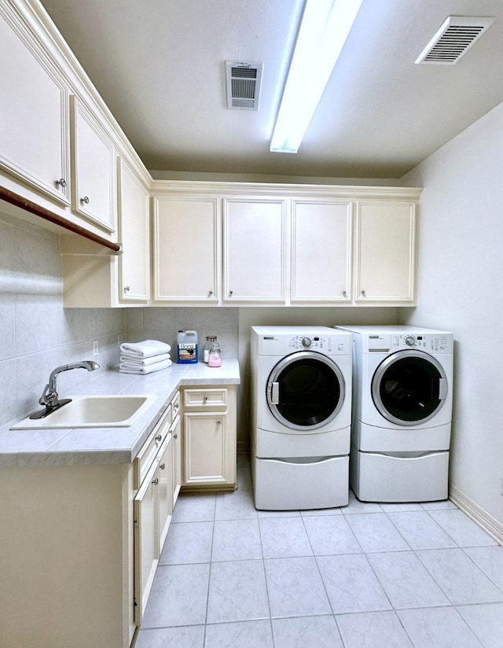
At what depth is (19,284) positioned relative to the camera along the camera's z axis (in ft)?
4.40

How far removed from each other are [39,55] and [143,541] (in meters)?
1.81

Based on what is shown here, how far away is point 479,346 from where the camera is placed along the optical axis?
194 cm

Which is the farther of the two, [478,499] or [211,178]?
[211,178]

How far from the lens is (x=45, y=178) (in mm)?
1057

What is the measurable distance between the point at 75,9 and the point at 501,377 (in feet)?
9.06

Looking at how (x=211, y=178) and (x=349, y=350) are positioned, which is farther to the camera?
(x=211, y=178)

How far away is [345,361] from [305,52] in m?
1.68

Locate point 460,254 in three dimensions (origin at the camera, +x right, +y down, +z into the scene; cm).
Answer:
(144, -48, 209)

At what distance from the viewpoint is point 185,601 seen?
1418 millimetres

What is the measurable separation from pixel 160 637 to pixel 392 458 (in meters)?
1.66

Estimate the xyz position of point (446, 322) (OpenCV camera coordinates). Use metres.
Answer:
(1.44, -0.01, 2.23)

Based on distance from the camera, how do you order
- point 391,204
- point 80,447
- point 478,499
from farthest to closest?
1. point 391,204
2. point 478,499
3. point 80,447

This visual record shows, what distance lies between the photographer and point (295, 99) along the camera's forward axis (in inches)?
66.1

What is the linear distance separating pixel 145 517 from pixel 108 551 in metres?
0.18

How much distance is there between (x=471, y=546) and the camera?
1766 mm

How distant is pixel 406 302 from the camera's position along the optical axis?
2537 millimetres

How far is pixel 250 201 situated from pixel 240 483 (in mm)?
2211

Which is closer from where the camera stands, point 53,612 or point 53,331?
point 53,612

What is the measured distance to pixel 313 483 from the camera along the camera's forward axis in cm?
207

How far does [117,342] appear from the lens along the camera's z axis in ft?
8.15

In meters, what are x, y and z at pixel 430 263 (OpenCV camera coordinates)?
(1.41, -0.47, 2.38)

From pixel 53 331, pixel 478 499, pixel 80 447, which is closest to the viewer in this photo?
pixel 80 447
